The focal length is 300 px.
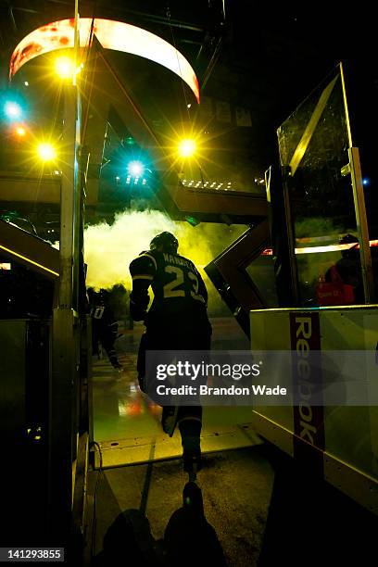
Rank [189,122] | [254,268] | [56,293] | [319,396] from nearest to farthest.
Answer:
1. [319,396]
2. [56,293]
3. [189,122]
4. [254,268]

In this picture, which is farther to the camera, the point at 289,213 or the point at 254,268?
the point at 254,268

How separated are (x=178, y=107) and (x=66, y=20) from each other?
392 cm

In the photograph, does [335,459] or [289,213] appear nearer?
[335,459]

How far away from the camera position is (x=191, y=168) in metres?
16.2

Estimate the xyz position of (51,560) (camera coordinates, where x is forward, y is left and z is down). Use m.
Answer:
(1.34, 0.62, 1.25)

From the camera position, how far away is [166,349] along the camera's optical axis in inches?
101

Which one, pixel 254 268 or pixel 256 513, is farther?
pixel 254 268

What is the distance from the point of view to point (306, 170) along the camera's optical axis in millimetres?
4504

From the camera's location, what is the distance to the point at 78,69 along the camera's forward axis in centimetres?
172

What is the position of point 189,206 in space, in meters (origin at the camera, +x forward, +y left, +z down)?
(4.61, -0.01, -1.21)

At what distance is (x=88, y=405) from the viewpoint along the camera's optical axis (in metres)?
2.51

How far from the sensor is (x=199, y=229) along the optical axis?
17188 mm

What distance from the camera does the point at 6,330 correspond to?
1373 millimetres

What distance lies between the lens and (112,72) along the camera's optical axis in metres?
4.15

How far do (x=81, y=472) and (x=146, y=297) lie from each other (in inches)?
54.6

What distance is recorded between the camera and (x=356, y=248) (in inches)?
171

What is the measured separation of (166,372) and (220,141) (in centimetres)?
1500

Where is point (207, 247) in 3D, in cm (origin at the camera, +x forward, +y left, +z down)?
(1922, -117, -232)

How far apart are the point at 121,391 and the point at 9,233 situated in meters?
2.98

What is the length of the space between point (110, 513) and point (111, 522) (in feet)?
0.30

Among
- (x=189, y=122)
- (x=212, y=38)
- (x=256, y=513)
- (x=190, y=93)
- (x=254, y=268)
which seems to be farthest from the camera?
(x=254, y=268)

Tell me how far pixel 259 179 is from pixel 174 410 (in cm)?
1719
